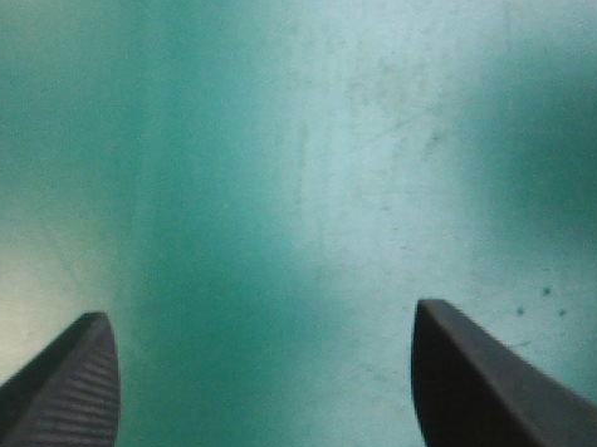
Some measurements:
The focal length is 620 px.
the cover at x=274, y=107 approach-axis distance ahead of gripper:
6 inches
